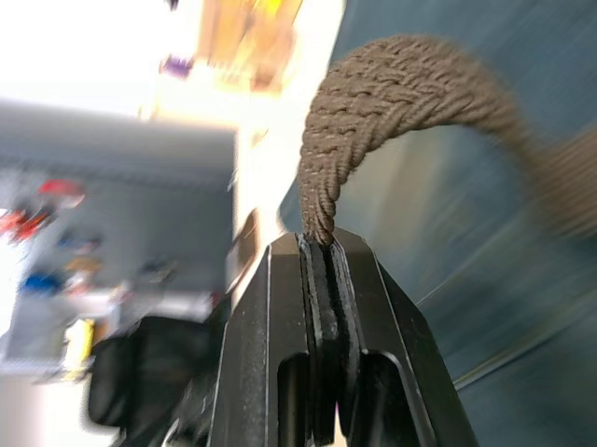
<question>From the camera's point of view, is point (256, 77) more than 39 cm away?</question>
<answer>yes</answer>
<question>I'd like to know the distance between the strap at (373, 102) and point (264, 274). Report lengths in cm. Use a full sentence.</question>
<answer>A straight line from the strap at (373, 102) to point (264, 274) would be 4.1 cm long.</answer>
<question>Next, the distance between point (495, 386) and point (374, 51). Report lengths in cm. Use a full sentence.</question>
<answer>A straight line from point (495, 386) to point (374, 51) would be 13.7 cm long.</answer>
